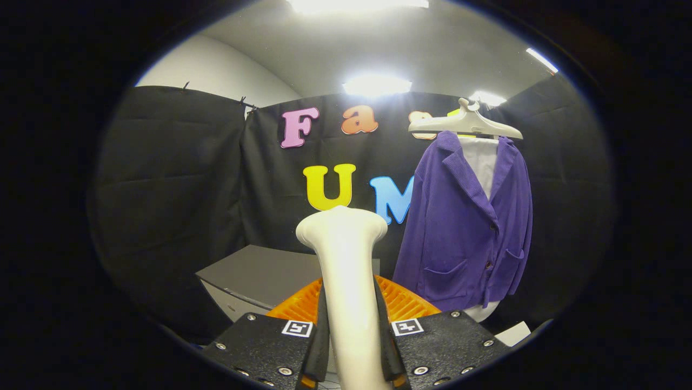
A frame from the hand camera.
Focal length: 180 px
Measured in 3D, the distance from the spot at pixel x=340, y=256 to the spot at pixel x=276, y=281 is 0.390 meters.
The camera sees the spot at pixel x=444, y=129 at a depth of 0.406 meters.
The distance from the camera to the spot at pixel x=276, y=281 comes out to 0.404 meters.
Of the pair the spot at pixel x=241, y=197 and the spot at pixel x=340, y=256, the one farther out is the spot at pixel x=241, y=197.
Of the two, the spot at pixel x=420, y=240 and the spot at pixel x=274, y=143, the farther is the spot at pixel x=274, y=143.
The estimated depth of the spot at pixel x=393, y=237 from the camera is 1.000 meters.
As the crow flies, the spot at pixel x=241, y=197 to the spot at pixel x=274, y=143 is 0.454 meters.
